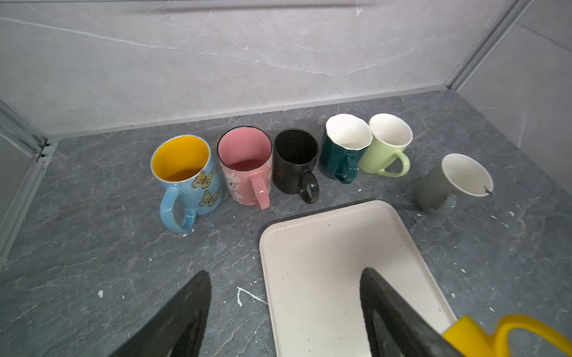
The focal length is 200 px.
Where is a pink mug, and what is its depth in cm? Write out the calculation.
Pixel: (245, 145)
Edges: (244, 126), (244, 204)
Span in pixels = 204 - 126 = 78 px
Actual span ≈ 13.2 cm
Distance = focal length · actual span / span in pixels = 200 · 13.2 / 78 = 33.8 cm
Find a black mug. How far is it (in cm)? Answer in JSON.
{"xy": [295, 180], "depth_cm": 36.6}
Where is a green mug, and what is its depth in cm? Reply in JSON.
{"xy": [392, 131], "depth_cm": 41.0}
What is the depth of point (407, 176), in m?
0.46
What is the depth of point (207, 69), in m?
0.45
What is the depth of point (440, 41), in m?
0.56
